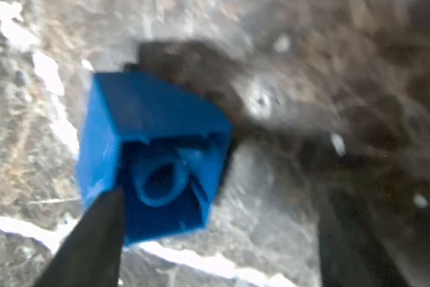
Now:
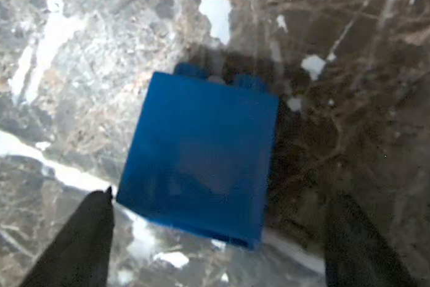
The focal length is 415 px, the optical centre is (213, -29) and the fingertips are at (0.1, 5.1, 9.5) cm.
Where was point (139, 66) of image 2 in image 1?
[18, 128]
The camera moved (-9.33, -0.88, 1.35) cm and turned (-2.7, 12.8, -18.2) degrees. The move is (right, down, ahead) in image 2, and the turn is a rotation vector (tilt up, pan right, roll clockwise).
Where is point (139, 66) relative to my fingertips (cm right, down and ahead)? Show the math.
In image 1: (18, 128)
Lens distortion: small
Corrected for the turn = (18, 128) rotated by (2.7, -12.8, 18.2) degrees = (-151, 35)
Shift in x = -151 - 139 = -290 px
Pixels from centre = -151 - 213 = -364 px
Depth = (focal length · move right - pixels from centre · move ahead) / shift = (415 · (-9.33) - (-364) · 1.35) / (-290) = (-3871.95 - (-491.4)) / (-290) = -3380.55 / (-290) = 11.7 cm
Right of the camera ≈ -2.1 cm
Down from the camera ≈ 2.5 cm
From the fingertips = (right, down, depth) - fingertips = (-2.1, 2.5, 11.7) - (0.1, 5.1, 9.5) = (-2.2, -2.6, 2.2) cm
Would the fingertips close on that exact spot? no
